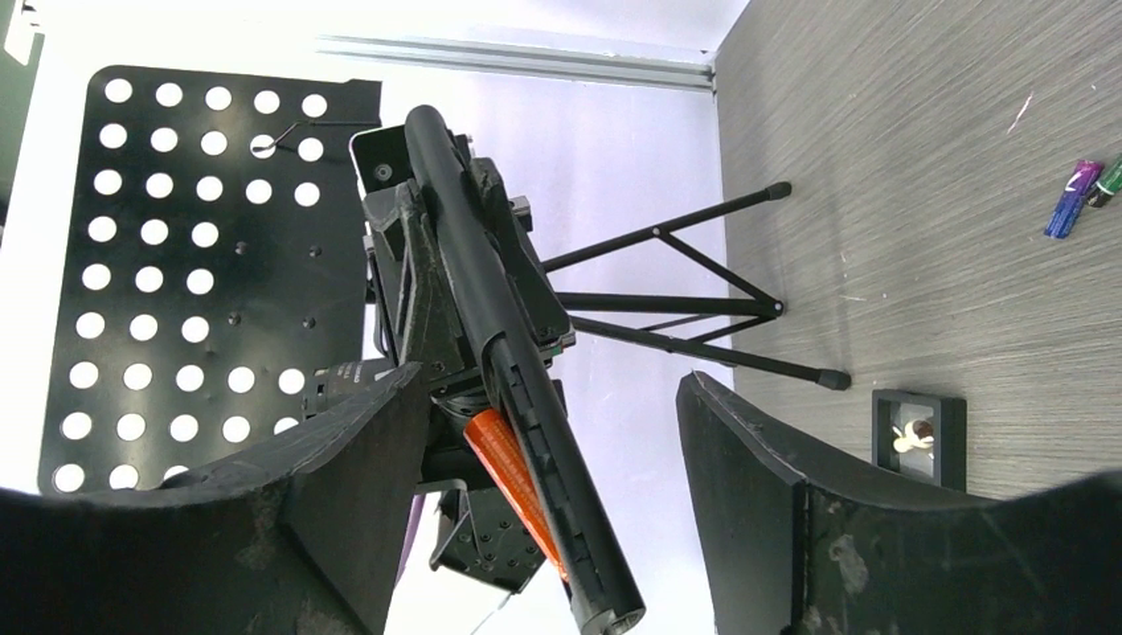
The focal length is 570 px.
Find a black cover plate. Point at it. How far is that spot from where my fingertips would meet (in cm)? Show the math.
Where the fingertips would meet: pixel (552, 384), depth ≈ 14.9 cm
Black cover plate: pixel (282, 287), depth ≈ 50.8 cm
Ahead = object depth - fingertip depth = 50.8 - 14.9 = 35.9 cm
Right of the fingertips ≈ -24.8 cm
Down from the fingertips ≈ -4.5 cm
Distance = √(ahead² + right² + down²) = √(35.9² + (-24.8)² + (-4.5)²) = 43.9 cm
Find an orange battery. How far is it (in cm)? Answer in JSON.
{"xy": [488, 433], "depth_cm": 13.4}
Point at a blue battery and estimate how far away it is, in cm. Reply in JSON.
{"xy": [1069, 205], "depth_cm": 31.4}
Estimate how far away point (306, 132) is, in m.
0.53
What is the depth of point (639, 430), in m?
0.80
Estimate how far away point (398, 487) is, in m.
0.12
